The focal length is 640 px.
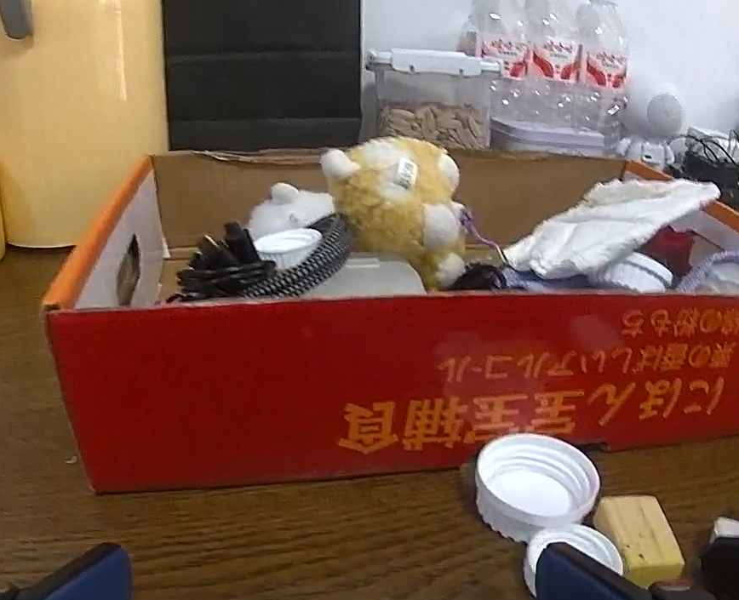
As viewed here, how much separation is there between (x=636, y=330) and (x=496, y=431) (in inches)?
2.36

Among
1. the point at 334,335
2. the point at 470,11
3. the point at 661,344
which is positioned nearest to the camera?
the point at 334,335

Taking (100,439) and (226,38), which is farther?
(226,38)

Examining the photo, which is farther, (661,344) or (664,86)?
(664,86)

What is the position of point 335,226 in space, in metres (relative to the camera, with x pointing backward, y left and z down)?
(-0.268, 0.014, -0.031)

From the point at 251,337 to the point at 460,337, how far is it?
0.203 ft

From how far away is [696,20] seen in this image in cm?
68.6

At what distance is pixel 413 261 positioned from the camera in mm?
286

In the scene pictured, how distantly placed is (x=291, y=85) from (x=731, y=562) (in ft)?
1.650

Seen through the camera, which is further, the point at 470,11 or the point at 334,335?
the point at 470,11

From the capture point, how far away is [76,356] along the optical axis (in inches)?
6.73

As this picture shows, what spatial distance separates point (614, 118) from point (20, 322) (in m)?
0.638

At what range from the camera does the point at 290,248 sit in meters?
0.263

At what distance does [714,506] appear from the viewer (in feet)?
0.670

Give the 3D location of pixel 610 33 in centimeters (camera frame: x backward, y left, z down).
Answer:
(-64.7, -27.4, -31.1)

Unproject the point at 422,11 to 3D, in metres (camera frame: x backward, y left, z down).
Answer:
(-0.644, -0.060, -0.317)

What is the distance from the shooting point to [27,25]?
0.340 meters

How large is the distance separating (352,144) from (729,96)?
1.792ft

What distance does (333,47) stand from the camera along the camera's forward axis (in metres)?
0.536

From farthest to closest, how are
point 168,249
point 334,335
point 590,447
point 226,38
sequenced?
1. point 226,38
2. point 168,249
3. point 590,447
4. point 334,335

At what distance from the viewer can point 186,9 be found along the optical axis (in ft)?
1.656

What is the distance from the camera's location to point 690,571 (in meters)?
0.175

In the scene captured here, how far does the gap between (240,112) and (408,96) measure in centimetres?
14.9
